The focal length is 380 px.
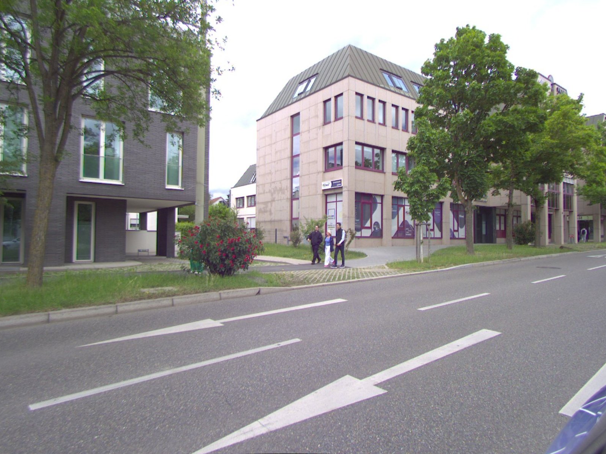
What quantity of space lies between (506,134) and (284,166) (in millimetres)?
16485

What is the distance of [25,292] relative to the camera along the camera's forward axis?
622cm

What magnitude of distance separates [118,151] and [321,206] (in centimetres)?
1425

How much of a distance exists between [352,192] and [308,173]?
4794 mm

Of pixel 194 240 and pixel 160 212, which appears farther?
pixel 160 212

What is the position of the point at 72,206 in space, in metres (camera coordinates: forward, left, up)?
(16.35, 10.24, 0.88)

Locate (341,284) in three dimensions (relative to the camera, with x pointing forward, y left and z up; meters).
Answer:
(9.80, -0.99, -1.43)

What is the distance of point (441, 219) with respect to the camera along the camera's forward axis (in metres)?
31.6

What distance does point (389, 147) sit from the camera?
27178 mm

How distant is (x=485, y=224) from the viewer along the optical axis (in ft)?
119

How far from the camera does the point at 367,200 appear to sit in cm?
2632

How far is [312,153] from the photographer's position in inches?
1096

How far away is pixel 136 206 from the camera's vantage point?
22918 millimetres

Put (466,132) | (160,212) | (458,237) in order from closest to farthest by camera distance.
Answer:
(466,132) → (160,212) → (458,237)

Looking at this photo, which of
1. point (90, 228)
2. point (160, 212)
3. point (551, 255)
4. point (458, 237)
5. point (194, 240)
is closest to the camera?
point (194, 240)

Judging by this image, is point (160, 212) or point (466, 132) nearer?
point (466, 132)

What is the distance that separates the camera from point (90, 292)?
6778mm

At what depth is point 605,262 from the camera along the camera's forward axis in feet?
56.4

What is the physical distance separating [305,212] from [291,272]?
16450mm

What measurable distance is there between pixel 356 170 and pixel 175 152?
12238mm

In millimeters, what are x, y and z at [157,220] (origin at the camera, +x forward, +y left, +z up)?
(23677, 9312, 423)

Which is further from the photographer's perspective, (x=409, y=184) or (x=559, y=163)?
(x=559, y=163)

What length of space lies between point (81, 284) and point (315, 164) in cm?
2164
